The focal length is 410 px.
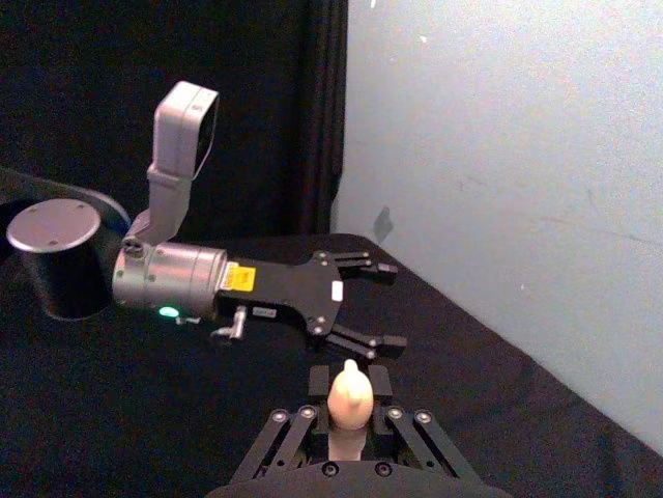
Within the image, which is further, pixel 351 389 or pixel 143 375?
pixel 143 375

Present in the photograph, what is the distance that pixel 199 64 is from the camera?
80.3 cm

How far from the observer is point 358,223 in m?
0.885

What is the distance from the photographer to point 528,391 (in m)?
0.430

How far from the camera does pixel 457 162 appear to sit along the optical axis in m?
0.592

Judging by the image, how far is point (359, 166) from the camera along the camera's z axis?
0.861 meters

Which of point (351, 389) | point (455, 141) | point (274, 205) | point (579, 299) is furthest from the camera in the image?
point (274, 205)

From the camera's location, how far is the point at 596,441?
37.2 cm

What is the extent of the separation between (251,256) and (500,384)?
0.444 meters

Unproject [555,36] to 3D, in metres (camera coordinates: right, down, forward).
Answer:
(0.245, -0.230, 0.437)

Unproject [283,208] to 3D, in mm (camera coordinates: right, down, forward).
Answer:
(-111, -100, 988)

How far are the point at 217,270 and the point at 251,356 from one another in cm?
17.5

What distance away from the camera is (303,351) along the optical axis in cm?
47.0

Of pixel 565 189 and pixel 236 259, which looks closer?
pixel 236 259

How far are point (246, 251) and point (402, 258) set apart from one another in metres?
0.283

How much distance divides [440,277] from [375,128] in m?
0.326

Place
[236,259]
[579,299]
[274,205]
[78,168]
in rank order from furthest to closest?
[274,205] → [78,168] → [579,299] → [236,259]

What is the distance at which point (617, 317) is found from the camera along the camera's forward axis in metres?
0.400

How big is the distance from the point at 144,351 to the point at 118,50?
590mm

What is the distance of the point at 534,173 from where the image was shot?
1.559 feet

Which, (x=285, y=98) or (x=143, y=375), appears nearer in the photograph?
(x=143, y=375)

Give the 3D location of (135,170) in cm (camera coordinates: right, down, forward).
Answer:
(-39.3, -15.9, 82.2)

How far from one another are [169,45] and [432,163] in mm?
545
